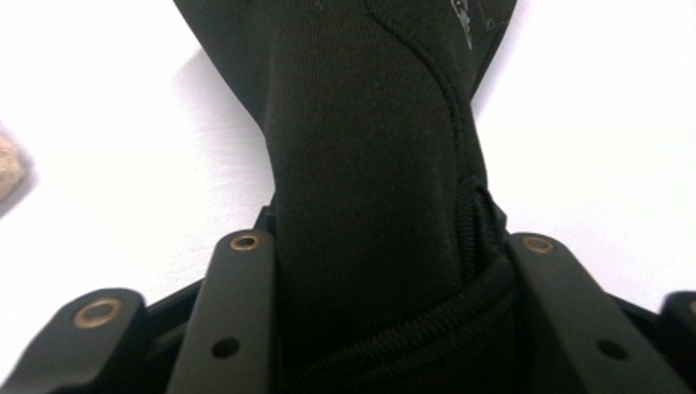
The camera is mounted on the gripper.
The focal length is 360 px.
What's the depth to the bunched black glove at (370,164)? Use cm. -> 6.8
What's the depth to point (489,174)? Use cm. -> 12.1
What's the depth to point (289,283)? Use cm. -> 7.0
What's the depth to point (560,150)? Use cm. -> 12.5
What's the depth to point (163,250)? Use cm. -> 11.2
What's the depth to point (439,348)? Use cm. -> 6.1
